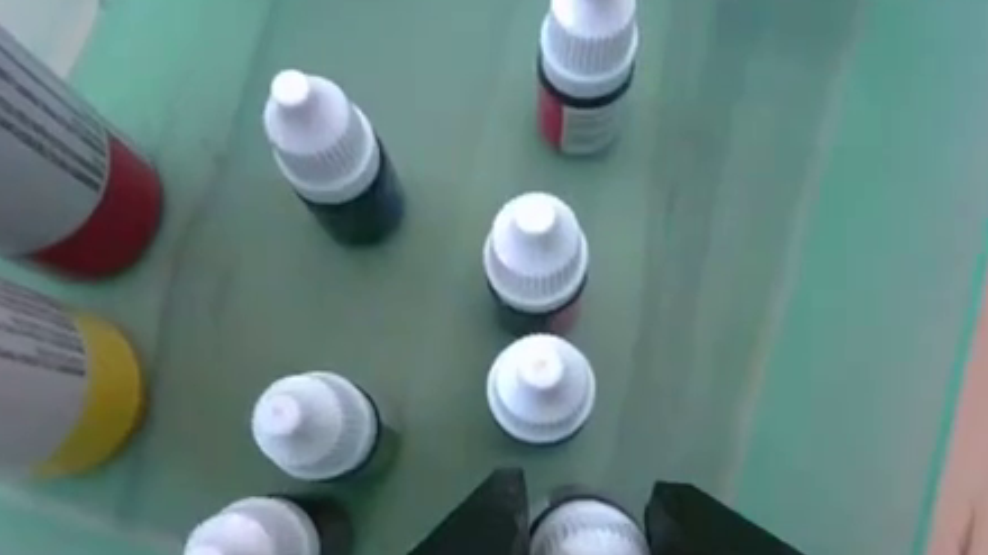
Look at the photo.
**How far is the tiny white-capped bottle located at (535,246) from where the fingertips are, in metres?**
0.040

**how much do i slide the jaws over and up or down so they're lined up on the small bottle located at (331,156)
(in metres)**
0.043 left; 0.049 up

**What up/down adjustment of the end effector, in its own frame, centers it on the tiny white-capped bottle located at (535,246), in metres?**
0.036 up

